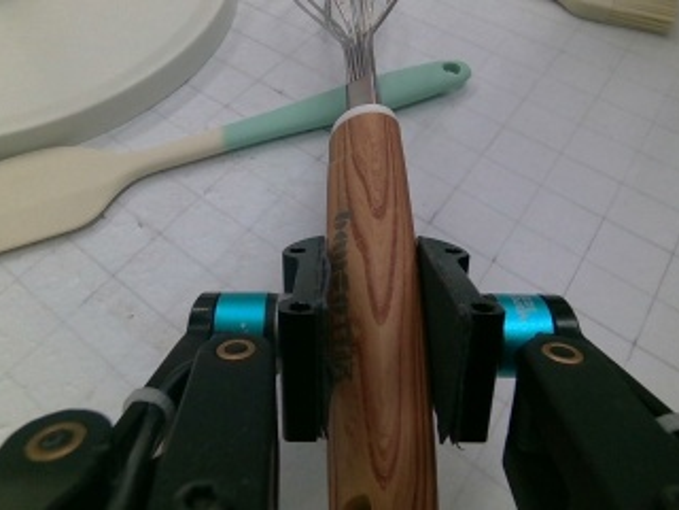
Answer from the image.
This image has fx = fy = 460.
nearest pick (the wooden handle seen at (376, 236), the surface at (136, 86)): The wooden handle seen at (376, 236)
